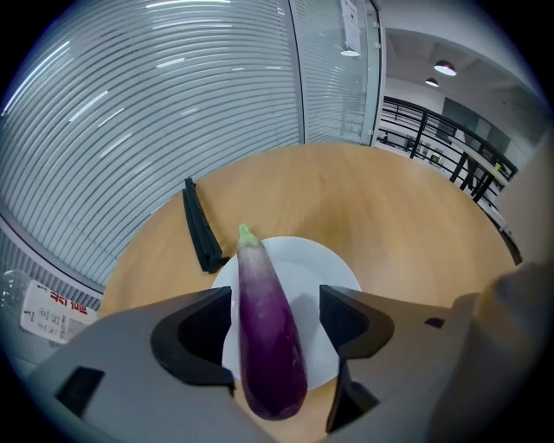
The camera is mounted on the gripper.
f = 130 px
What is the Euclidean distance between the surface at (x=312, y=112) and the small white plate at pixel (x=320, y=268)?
about 71.6 centimetres
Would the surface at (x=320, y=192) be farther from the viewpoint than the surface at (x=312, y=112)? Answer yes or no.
no
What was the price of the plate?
The price of the plate cannot be determined from the photo.
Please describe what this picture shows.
The picture shows a gripper's jaws around a purple eggplant above a white plate on a round wooden table, with a slender black object nearby and a glass partition with horizontal stripes behind.
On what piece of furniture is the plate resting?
The plate is resting on a wooden table.
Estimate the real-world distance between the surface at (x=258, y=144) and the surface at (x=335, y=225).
about 42.2 centimetres
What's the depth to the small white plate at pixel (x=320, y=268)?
about 13.5 centimetres
